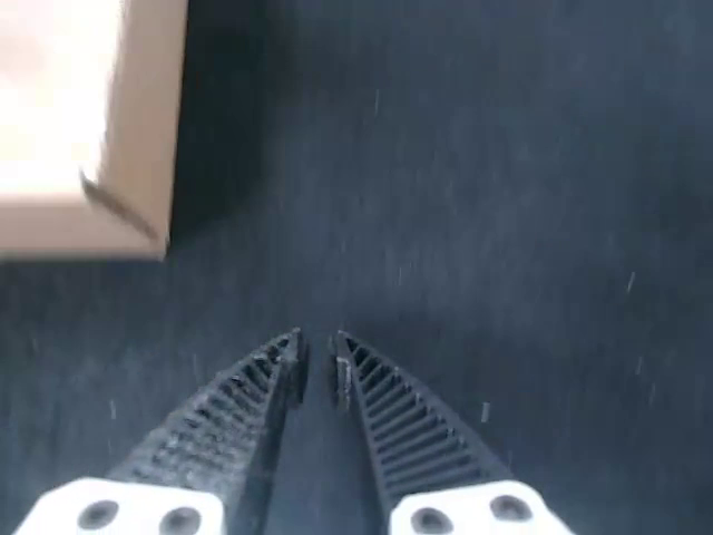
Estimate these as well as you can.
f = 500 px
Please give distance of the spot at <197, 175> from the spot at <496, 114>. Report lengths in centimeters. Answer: 9.7 cm.
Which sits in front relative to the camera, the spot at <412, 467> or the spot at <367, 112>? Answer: The spot at <412, 467>.
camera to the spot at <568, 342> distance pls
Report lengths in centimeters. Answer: 15.1 cm.
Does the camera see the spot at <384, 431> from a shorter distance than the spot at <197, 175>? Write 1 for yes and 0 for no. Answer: 1
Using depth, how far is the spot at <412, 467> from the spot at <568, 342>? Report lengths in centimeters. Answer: 8.5 cm.
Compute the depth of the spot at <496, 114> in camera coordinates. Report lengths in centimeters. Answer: 16.3 cm.
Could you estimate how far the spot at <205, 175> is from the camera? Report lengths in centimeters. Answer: 16.1 cm.
